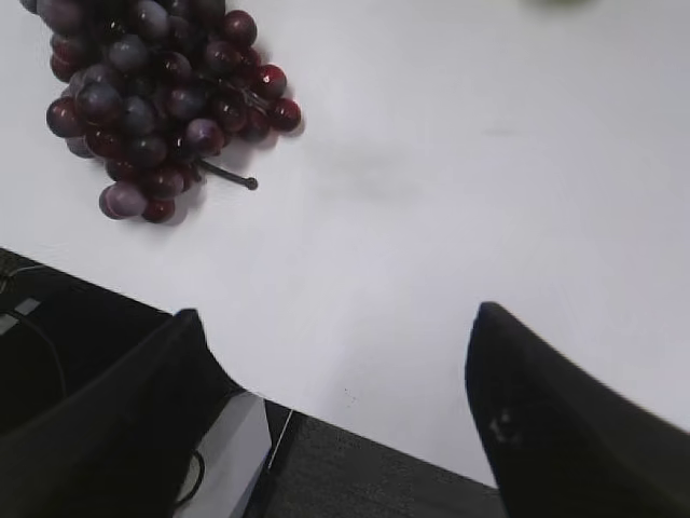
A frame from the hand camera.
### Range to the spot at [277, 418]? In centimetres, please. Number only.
105.9

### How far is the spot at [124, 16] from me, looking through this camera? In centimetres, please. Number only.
23.9

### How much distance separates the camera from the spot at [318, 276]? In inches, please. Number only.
11.2

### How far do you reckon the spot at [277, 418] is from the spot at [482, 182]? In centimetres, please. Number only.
89.2

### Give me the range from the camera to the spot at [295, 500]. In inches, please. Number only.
41.8

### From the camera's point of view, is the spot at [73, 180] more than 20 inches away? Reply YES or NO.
NO

